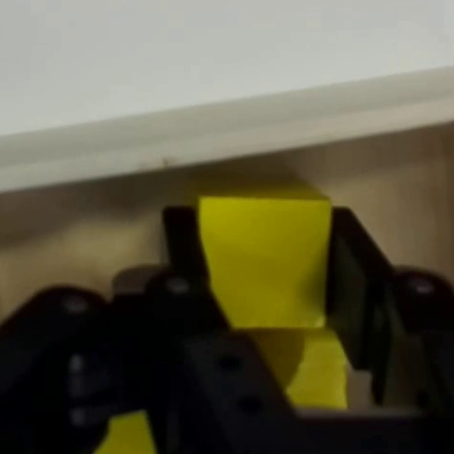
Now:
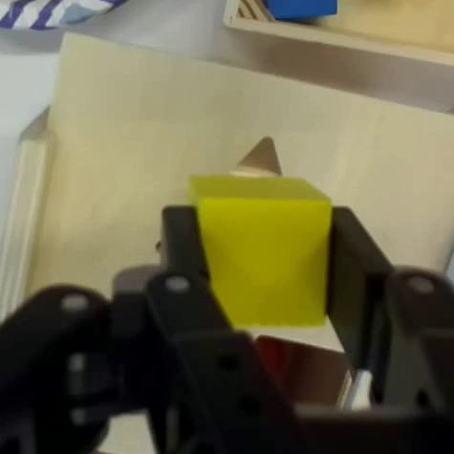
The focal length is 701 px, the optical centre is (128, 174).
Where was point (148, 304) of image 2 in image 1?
on the gripper
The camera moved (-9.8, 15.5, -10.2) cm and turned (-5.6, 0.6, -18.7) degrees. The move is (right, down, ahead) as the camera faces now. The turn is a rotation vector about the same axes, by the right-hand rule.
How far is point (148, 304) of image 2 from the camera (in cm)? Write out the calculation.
Match in image 1: it moves with the camera, so can't triangulate
Depth by eye ≈ 12.2 cm
